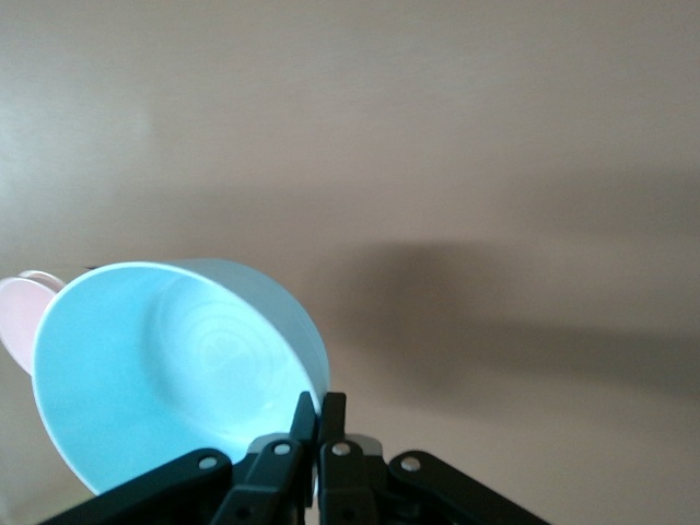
How far is pixel (384, 96) located from the blue bowl at (165, 365)?
19 cm
How far are pixel (550, 303) and pixel (315, 179) from each other?
16 cm
I need to know which is nearer the camera, pixel (384, 96) or the blue bowl at (165, 365).
The blue bowl at (165, 365)
Let me know the depth of pixel (315, 179).
28 cm
Camera distance of pixel (440, 59)?
23 cm
depth from camera for pixel (573, 152)
22 cm
Is pixel (550, 303) nearer to the point the photo was taken from than pixel (243, 206)? Yes or no?
Yes
